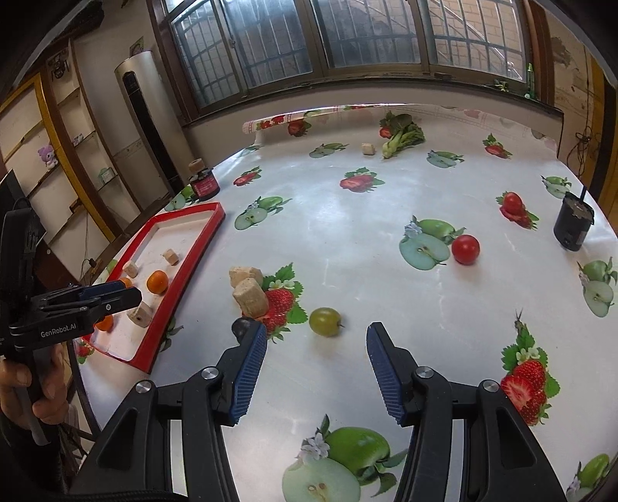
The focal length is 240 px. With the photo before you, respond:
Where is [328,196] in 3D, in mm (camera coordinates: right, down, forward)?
(20, -109, 364)

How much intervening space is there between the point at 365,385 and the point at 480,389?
0.122 metres

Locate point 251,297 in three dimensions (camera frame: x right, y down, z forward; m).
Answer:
(-0.062, 0.030, 0.223)

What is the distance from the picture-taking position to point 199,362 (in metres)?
0.213

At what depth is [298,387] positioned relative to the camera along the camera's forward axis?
18.1 cm

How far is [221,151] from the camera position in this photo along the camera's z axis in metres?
1.816

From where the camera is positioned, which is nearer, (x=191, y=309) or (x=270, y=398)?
(x=270, y=398)

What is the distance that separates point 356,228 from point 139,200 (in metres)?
2.276

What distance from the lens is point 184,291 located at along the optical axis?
0.954ft

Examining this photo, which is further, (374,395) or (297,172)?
(297,172)

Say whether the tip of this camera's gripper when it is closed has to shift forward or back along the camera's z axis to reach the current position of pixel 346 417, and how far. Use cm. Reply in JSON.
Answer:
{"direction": "forward", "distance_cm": 2.7}

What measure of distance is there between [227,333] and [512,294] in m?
0.305

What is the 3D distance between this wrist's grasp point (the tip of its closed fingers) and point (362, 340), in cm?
8.5

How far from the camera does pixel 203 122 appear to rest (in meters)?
1.626

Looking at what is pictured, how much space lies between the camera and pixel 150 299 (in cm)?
29.4

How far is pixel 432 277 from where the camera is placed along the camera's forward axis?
224 mm

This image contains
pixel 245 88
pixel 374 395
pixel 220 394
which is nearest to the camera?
pixel 220 394

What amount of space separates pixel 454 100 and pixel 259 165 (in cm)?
106.0

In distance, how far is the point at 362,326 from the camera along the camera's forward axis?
208 millimetres

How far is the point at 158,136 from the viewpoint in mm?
1393

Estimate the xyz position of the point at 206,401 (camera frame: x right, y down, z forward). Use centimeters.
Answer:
(-3.5, 4.3, 6.1)

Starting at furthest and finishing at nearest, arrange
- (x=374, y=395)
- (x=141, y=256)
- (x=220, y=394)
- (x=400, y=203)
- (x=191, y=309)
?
(x=141, y=256)
(x=400, y=203)
(x=191, y=309)
(x=374, y=395)
(x=220, y=394)

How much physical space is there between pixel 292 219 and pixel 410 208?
169 millimetres

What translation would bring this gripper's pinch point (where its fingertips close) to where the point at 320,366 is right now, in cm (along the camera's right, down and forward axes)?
(0.3, 4.9, 6.2)

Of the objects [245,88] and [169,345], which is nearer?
[169,345]

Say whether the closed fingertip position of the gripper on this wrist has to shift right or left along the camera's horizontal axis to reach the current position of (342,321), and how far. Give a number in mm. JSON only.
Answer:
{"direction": "right", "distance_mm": 24}

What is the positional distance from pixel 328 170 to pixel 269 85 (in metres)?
1.447
